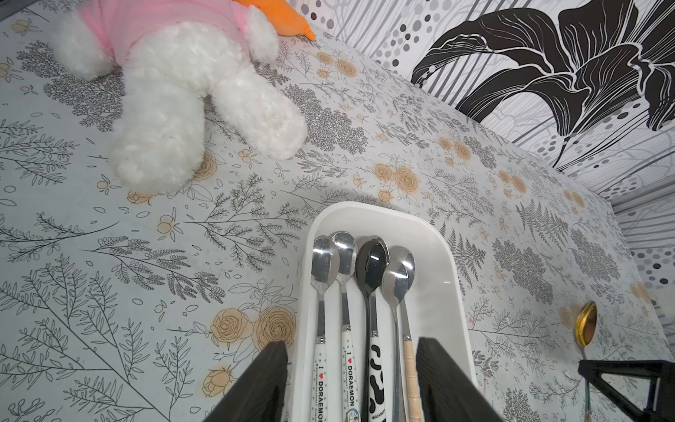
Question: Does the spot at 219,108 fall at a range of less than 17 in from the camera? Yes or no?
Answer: Yes

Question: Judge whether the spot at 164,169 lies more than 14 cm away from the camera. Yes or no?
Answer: Yes

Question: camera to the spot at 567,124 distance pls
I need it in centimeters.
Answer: The depth is 51.2 cm.

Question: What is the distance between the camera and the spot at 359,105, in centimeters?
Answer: I'd say 41.2 cm.

